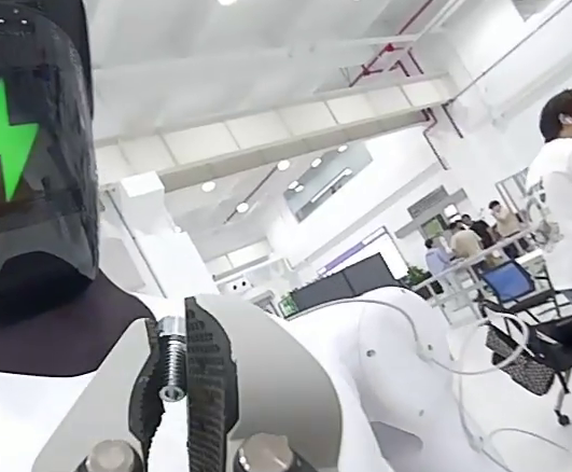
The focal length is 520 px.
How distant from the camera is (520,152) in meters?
7.45

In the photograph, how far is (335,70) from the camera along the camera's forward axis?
7.57 meters

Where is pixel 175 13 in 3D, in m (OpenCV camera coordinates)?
(-1.126, -2.146, 5.335)

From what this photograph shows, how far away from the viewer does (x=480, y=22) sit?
7.84m

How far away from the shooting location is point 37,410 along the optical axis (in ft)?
0.76

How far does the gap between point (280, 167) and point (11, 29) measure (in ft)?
23.09

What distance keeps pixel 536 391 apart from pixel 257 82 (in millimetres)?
5277

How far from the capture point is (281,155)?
6924mm

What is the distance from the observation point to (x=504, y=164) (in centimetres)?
754.4

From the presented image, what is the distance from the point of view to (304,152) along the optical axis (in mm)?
7105

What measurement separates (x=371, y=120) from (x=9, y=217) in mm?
7438

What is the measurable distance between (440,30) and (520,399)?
6.27m

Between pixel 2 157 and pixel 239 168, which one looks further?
pixel 239 168

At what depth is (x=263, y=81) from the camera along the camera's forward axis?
22.405 ft

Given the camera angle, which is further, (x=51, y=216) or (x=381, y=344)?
(x=381, y=344)

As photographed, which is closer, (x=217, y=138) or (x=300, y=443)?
(x=300, y=443)

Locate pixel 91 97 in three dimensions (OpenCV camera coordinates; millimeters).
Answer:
(-131, -91, 345)
